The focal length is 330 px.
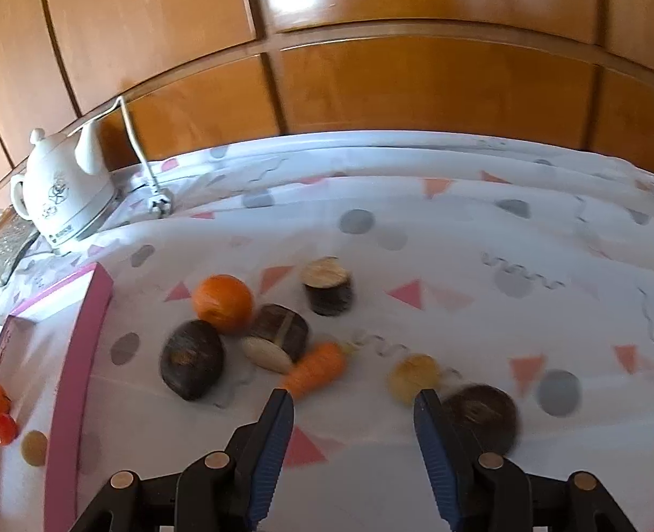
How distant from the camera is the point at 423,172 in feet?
1.042

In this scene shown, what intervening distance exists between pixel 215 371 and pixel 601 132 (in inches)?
18.61

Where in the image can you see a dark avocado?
(192, 360)

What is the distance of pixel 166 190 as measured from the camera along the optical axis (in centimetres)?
36.4

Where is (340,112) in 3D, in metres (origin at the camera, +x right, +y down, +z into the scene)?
(0.013, -0.187, 0.370)

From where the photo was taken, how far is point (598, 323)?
0.559 ft

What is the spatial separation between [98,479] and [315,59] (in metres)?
0.438

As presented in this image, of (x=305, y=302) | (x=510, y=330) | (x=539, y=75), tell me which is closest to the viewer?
(x=510, y=330)

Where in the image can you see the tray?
(86, 342)

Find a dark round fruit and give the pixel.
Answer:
(483, 415)

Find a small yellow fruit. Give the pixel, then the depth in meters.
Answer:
(414, 375), 0.156 meters

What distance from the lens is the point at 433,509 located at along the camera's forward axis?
0.118m

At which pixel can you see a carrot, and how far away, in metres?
(316,368), 0.172 metres

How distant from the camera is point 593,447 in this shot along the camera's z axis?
4.51 inches

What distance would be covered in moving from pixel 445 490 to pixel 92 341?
0.920ft

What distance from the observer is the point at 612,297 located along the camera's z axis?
0.582 feet

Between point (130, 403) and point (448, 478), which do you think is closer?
point (448, 478)

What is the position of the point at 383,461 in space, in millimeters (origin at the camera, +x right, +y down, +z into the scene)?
(27, 96, 141)

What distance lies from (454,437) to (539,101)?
1.254 ft

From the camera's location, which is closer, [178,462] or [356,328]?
[178,462]

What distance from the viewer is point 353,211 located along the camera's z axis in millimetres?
287

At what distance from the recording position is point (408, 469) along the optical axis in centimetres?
13.5
